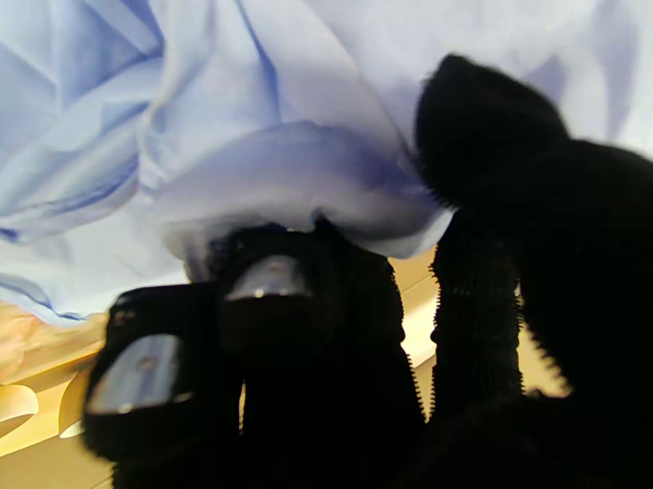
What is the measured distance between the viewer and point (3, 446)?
36.1 centimetres

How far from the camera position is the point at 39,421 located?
1.223 feet

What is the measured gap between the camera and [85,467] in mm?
351

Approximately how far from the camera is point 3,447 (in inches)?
14.23
